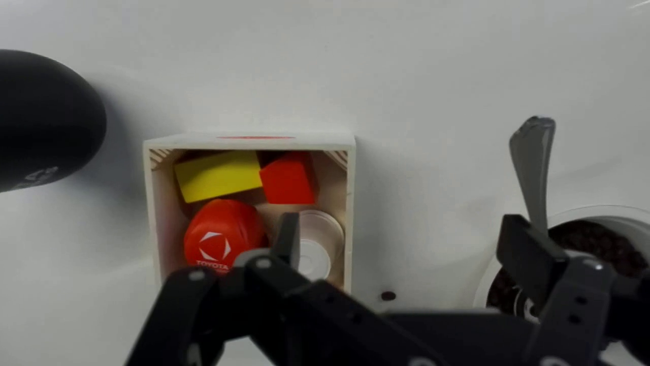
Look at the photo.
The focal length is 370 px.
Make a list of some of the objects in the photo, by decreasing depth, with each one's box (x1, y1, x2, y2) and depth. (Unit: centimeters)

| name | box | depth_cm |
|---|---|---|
| yellow block | [175, 150, 262, 203] | 26.2 |
| clear plastic cup | [298, 210, 344, 281] | 26.1 |
| red block | [259, 151, 319, 204] | 24.9 |
| red ball | [184, 199, 268, 274] | 24.3 |
| white bowl | [473, 205, 650, 365] | 23.8 |
| white box | [143, 133, 355, 293] | 22.6 |
| black bottle | [0, 50, 106, 192] | 22.4 |
| metal spoon | [509, 117, 556, 233] | 19.2 |

